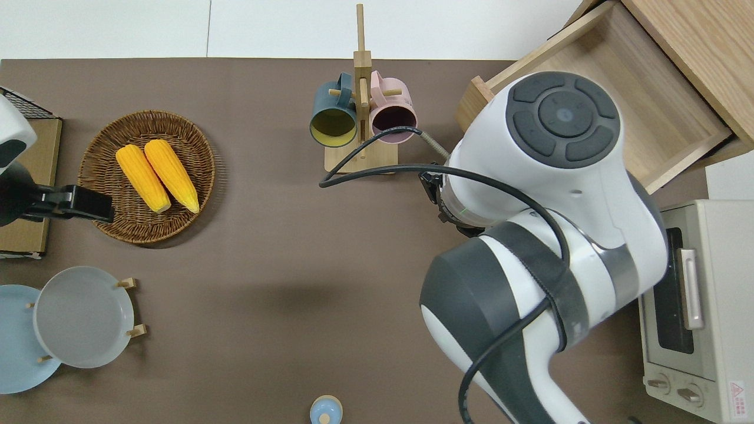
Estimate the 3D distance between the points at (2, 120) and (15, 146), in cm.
2.3
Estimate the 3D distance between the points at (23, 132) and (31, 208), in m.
0.121
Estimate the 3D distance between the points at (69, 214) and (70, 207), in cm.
4.3
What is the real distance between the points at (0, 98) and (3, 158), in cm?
5.4
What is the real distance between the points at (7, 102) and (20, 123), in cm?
2.8
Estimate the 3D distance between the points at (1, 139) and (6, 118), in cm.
2.0
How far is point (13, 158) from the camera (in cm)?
36.2
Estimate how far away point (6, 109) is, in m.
0.355
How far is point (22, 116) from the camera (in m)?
0.362
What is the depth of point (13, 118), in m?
0.353
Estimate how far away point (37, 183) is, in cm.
44.4
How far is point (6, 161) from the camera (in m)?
0.357
